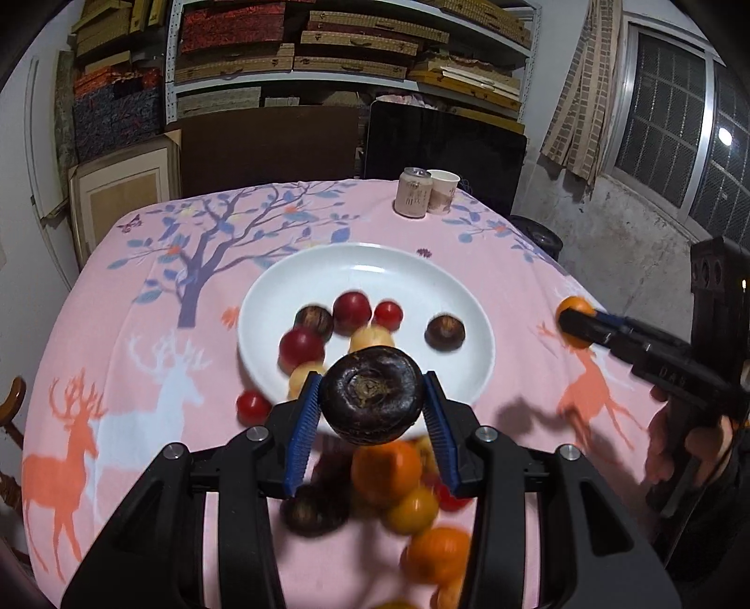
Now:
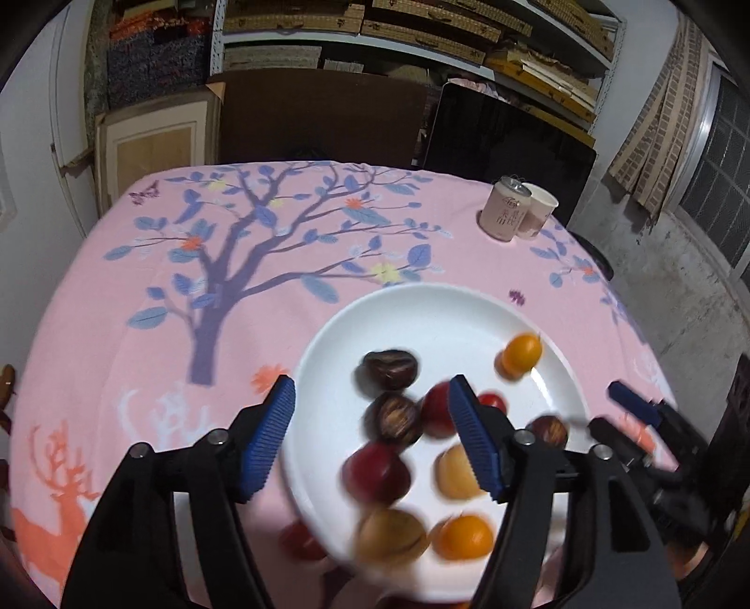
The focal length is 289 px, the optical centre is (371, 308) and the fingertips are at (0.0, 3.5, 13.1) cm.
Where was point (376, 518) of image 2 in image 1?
[299, 372]
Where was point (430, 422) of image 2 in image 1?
[340, 321]
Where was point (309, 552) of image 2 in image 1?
[257, 410]
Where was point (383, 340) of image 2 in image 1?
[308, 285]
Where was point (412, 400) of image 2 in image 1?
[324, 307]
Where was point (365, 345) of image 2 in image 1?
[295, 287]
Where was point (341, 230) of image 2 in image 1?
[281, 228]
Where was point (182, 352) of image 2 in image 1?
[173, 311]
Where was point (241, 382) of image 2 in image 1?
[214, 321]
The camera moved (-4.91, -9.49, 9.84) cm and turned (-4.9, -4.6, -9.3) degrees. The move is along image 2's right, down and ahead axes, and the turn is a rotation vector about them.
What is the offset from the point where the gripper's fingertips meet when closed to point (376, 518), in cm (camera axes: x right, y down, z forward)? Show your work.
Same point in image 1: (299, 372)
Lens distortion: too large to triangulate
Depth by eye ≈ 12.8 cm
Right of the camera ≈ 0.3 cm
Down from the camera ≈ 11.5 cm
From the fingertips = (right, down, depth) - fingertips = (0.3, 11.5, 12.8) - (0.0, 3.5, 13.1) = (0.3, 8.0, -0.3) cm
Between the fingers? no
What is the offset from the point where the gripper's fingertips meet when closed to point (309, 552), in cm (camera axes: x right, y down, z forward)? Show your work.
Same point in image 1: (257, 410)
Lens distortion: too large to triangulate
Depth by eye ≈ 11.8 cm
Right of the camera ≈ -3.5 cm
Down from the camera ≈ 13.9 cm
From the fingertips = (right, down, depth) - fingertips = (-3.5, 13.9, 11.8) - (0.0, 3.5, 13.1) = (-3.5, 10.4, -1.3) cm
Between the fingers? no
